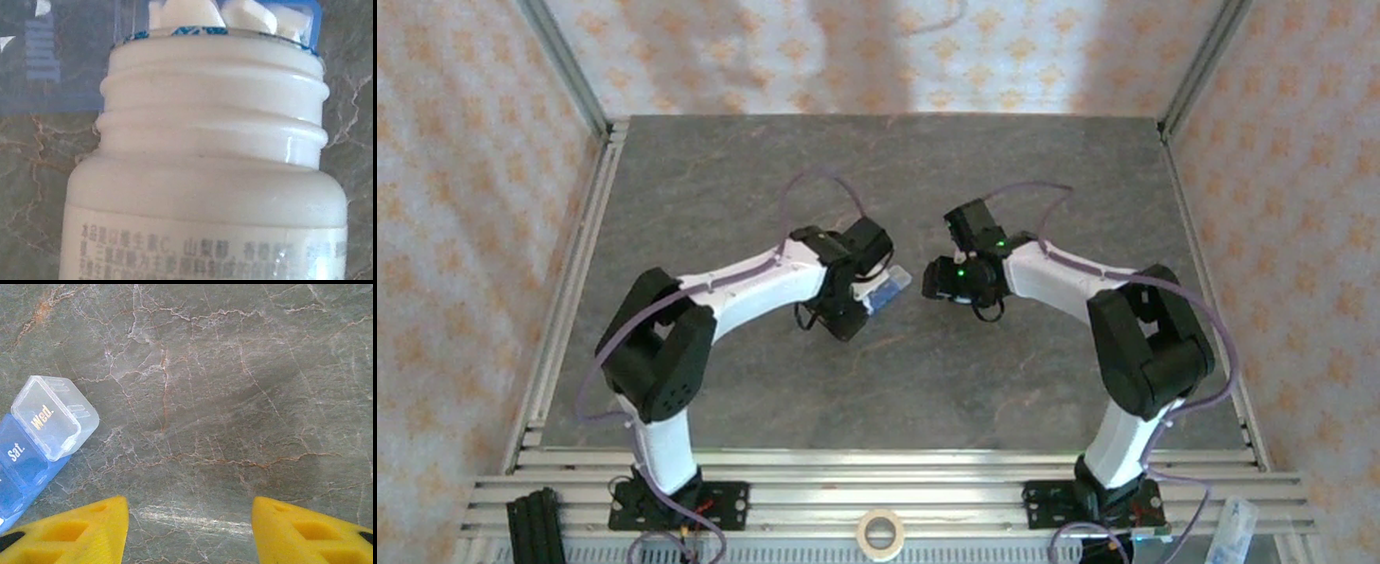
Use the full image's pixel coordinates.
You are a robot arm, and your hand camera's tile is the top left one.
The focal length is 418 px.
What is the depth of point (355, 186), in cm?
11.9
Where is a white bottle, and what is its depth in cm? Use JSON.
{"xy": [206, 217], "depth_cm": 5.0}
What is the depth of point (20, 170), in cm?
13.4
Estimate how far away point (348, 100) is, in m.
0.112
